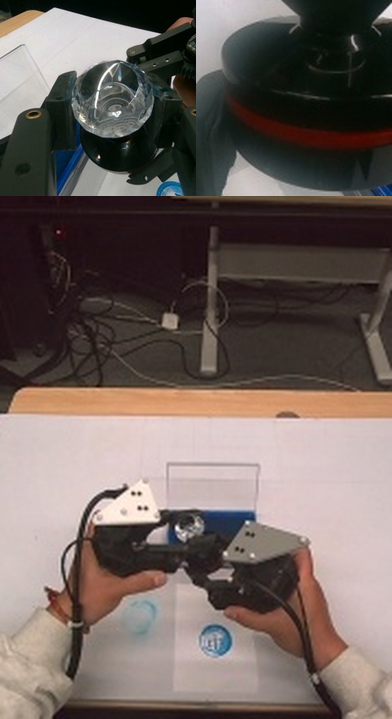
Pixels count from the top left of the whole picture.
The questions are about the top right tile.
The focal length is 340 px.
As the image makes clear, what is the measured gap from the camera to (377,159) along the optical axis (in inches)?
2.80

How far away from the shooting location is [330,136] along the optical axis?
68 mm

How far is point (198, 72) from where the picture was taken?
0.224 m

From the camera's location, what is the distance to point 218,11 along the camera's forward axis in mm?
266

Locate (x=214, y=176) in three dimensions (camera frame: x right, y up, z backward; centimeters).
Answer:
(-1.7, -1.7, -7.5)

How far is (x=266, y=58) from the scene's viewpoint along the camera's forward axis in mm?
78

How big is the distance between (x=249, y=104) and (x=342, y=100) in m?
0.021

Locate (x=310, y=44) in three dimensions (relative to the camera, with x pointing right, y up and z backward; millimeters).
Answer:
(4, 12, -76)

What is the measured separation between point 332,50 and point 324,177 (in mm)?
27

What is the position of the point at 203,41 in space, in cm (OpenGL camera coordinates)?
(-6.6, 4.1, -24.3)

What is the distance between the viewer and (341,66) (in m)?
0.073

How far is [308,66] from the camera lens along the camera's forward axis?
7.4cm

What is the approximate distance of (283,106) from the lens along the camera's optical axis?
0.068 m

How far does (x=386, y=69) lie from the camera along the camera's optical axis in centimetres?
7.4
